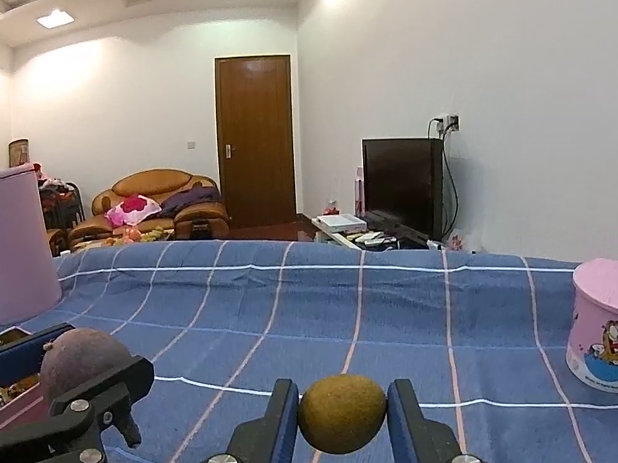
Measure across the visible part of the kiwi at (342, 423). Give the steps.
Real size ≈ 2.5 cm
Edge pixels: (342, 373), (342, 454)
Size in the image = 454 - 373 = 81 px
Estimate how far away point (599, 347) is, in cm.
25.1
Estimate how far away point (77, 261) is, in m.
0.515
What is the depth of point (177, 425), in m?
0.246
